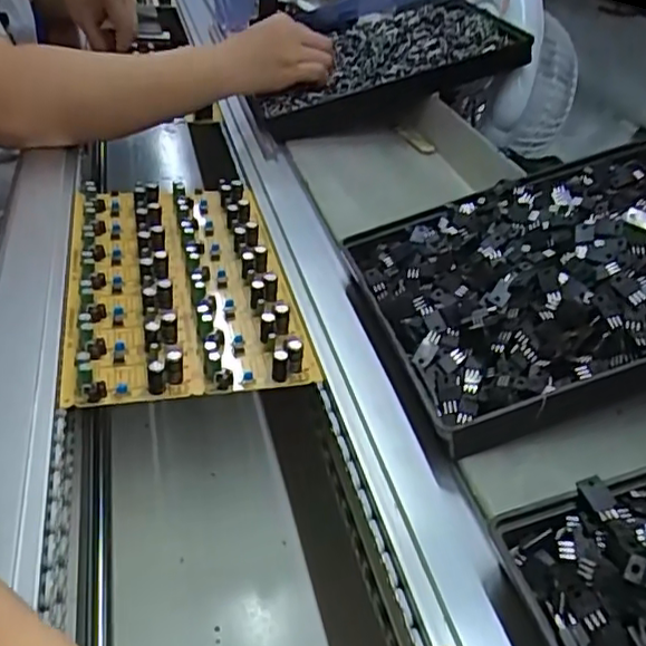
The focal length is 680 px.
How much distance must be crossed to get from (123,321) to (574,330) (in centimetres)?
27.4

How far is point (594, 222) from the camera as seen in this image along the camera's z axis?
40.5 cm

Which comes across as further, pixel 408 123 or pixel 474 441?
pixel 408 123

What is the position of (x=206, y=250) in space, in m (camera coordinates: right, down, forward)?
(-0.087, -0.055, 0.512)

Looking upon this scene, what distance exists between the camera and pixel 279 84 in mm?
671

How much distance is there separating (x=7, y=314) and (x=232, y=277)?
1.524ft

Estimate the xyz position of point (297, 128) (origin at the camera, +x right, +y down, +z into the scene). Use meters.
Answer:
(-0.025, -0.191, 0.669)

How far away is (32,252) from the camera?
755mm

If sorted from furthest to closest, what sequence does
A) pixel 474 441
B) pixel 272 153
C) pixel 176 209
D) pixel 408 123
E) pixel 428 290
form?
pixel 408 123
pixel 272 153
pixel 176 209
pixel 428 290
pixel 474 441

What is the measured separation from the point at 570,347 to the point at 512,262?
0.070 m

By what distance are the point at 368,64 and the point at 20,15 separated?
677 mm

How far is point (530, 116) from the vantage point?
0.765 m

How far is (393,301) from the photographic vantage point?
416 mm

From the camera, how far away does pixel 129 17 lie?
1.020 metres

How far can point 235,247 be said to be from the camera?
50.8 cm

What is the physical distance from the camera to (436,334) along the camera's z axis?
37.9cm

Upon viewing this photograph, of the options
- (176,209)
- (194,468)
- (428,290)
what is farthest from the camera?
(176,209)

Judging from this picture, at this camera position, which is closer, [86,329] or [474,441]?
[474,441]

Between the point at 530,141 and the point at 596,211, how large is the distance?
41.0 cm

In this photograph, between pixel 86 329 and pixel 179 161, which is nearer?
pixel 86 329

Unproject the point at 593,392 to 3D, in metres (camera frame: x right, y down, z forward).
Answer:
(0.135, 0.035, 0.340)

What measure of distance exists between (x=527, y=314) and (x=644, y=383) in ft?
0.224

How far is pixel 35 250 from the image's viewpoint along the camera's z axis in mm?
753
